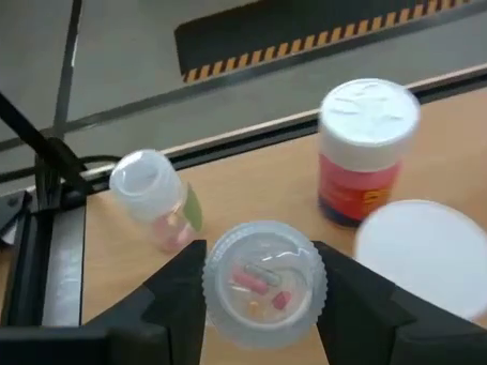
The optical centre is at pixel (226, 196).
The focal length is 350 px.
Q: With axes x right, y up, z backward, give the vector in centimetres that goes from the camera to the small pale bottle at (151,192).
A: (-3.6, 0.2, -16.7)
